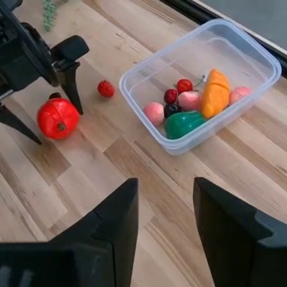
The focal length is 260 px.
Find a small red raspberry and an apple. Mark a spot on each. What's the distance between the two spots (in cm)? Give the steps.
Small red raspberry: at (106, 88), depth ≈ 40.7 cm
Apple: at (58, 119), depth ≈ 36.5 cm
Difference in the image plane ≈ 8.0 cm
Depth difference = 40.7 − 36.5 = 4.2 cm
Total distance = √(difference in the image plane² + depth difference²) = √(8.0² + 4.2²) = 9.0 cm
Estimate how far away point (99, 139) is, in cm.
39.3
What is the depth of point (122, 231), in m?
0.067
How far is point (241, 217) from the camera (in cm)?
6.9
